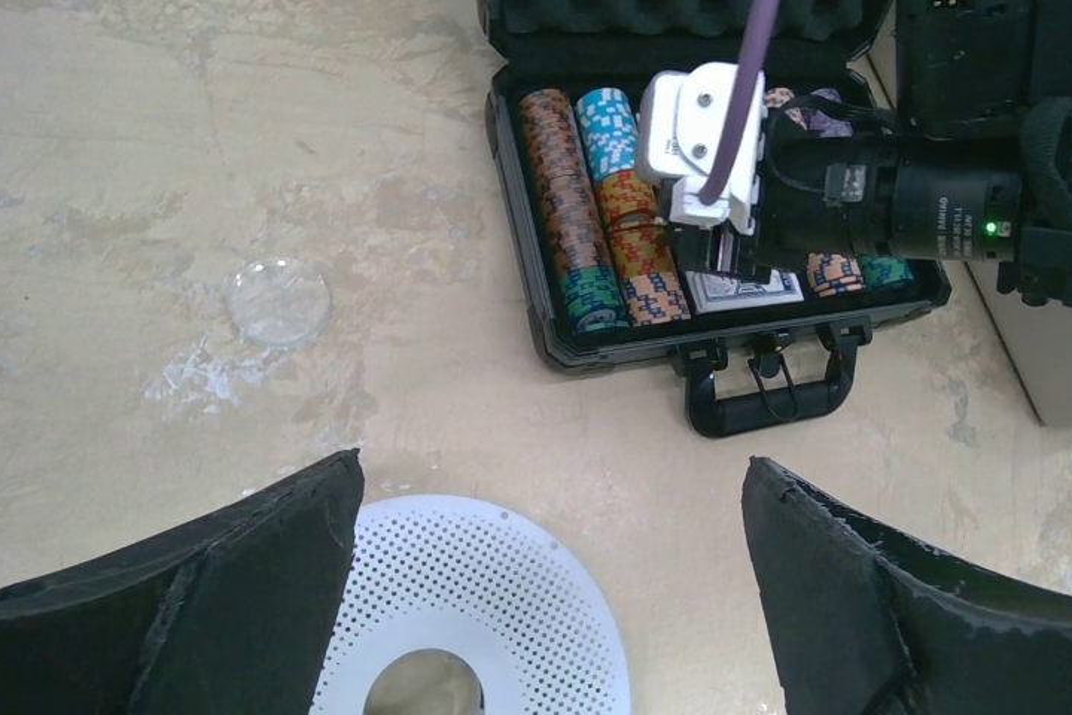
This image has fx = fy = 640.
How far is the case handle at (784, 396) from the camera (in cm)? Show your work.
Physical size ≈ 5.1 cm
Endpoints: (774, 351), (791, 422)
Size in the image = √((791 - 774)² + (422 - 351)²) = 73 px
Depth = focal length × physical size / size in the image = 640 × 5.1 / 73 = 44.7 cm
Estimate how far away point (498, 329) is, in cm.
42.7
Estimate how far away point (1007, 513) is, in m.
0.50
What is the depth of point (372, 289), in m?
0.41
